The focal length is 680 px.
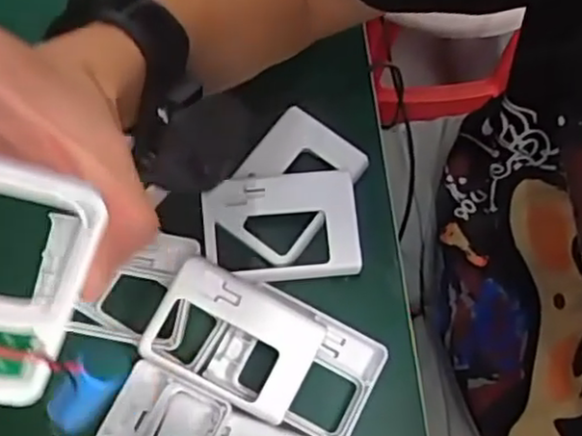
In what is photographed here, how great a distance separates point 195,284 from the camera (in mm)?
385

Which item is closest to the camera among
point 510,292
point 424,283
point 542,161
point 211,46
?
point 211,46

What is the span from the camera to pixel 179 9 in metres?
0.36

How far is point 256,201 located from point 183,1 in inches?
4.90

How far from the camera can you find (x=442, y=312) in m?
0.55

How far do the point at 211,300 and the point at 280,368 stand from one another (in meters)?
0.06

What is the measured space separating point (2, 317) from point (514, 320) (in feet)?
1.40

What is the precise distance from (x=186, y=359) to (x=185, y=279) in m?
0.06

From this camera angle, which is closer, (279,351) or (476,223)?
(279,351)

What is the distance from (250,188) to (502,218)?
0.597ft

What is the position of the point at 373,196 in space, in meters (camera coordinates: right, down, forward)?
(0.055, -0.014, 0.456)

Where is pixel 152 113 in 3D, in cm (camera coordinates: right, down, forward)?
(-5.8, -4.4, 28.7)

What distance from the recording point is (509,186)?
0.46 m

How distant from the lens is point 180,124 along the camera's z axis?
27.4 centimetres

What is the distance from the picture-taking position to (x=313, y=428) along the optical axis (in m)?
0.40

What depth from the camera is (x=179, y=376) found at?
38.9 cm

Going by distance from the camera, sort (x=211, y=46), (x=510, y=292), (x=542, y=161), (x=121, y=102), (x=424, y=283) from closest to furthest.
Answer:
(x=121, y=102) < (x=211, y=46) < (x=542, y=161) < (x=510, y=292) < (x=424, y=283)

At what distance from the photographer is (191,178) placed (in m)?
0.28

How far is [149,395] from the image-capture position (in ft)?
1.32

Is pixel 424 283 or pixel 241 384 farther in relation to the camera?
pixel 424 283

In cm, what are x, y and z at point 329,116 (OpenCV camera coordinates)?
(2.5, -6.7, 44.8)

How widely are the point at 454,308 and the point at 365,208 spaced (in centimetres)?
13.9

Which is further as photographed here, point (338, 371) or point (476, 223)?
point (476, 223)
